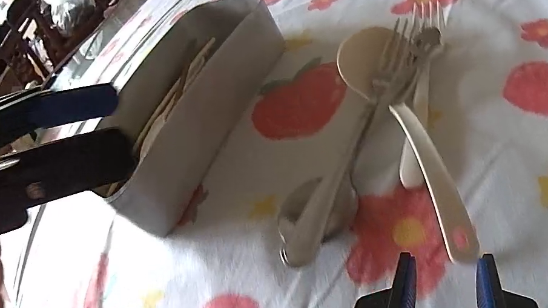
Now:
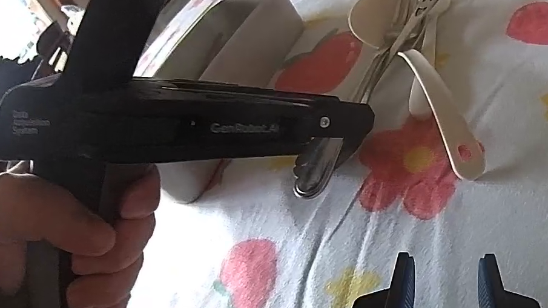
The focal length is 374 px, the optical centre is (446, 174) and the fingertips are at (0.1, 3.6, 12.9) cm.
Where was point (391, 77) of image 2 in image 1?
[379, 133]
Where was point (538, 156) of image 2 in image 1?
[529, 244]
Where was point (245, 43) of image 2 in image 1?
[224, 66]
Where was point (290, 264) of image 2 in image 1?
out of view
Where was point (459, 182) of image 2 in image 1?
[449, 264]
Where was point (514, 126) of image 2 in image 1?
[508, 208]
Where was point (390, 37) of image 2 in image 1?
[380, 86]
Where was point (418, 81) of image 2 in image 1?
[410, 147]
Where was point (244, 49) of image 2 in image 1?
[223, 72]
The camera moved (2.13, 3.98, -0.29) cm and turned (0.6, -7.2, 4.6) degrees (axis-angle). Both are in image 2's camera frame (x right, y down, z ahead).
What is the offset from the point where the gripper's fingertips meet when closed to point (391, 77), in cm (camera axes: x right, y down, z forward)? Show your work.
In image 1: (379, 133)
Lens distortion: small
Corrected for the turn = (379, 133) rotated by (-0.6, 7.2, -4.6) degrees = (424, 141)
Shift in y = 141 - 77 = 64 px
Pixels from centre = 141 - 174 = -33 px
Depth = (focal length * move down - pixels from centre * move ahead) / shift = (374 * 3.98 - (-33) * (-0.29)) / 64 = (1488.52 - 9.57) / 64 = 1478.95 / 64 = 23.1 cm
Right of the camera ~ -3.5 cm
Down from the camera ~ -6.2 cm
Offset = (right, down, depth) - fingertips = (-3.5, -6.2, 23.1) - (0.1, 3.6, 12.9) = (-3.6, -9.8, 10.2) cm
Would closing now pinch that exact spot? no
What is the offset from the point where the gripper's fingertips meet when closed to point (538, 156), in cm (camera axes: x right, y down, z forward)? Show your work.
In image 1: (529, 244)
Lens distortion: small
Corrected for the turn = (529, 244) rotated by (-0.6, 7.2, -4.6) degrees = (586, 242)
Shift in y = 242 - 156 = 86 px
Pixels from centre = 242 - 174 = 68 px
Depth = (focal length * move down - pixels from centre * move ahead) / shift = (374 * 3.98 - 68 * (-0.29)) / 86 = (1488.52 - (-19.72)) / 86 = 1508.24 / 86 = 17.5 cm
Right of the camera = (x - centre x) * depth / focal length = (538 - 446) * 17.5 / 374 = 4.3 cm
Down from the camera = (y - centre y) * depth / focal length = (156 - 174) * 17.5 / 374 = -0.8 cm
Offset = (right, down, depth) - fingertips = (4.3, -0.8, 17.5) - (0.1, 3.6, 12.9) = (4.2, -4.4, 4.6) cm
Would closing now pinch that exact spot? no
